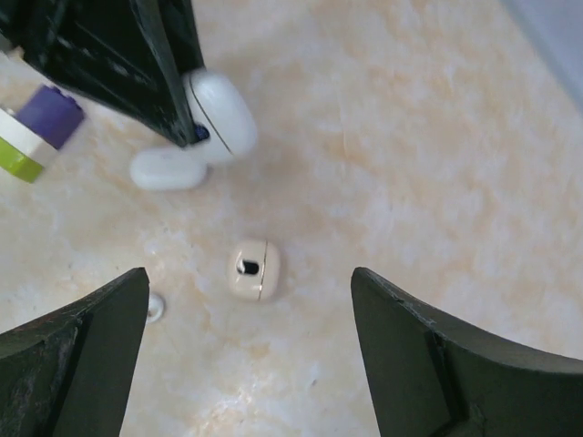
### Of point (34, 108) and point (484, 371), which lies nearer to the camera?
Looks like point (484, 371).

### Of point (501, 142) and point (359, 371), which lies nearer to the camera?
Looks like point (359, 371).

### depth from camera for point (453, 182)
About 411mm.

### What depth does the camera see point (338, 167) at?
Around 391mm.

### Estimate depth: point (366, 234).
I'd say 386mm.

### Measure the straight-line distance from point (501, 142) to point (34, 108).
Around 450mm, point to point.

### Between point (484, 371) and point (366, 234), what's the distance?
They're about 322mm apart.

